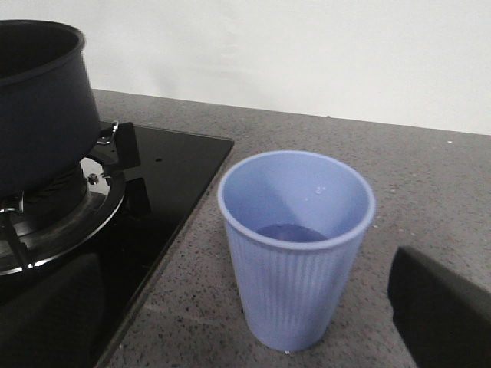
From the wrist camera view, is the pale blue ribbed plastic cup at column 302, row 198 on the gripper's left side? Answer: No
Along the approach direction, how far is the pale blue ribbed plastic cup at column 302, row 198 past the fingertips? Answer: It's 4.9 in.
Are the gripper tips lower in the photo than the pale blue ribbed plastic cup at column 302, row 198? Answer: Yes.
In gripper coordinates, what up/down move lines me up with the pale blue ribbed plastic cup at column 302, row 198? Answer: It's 1.1 in down in the gripper's frame.
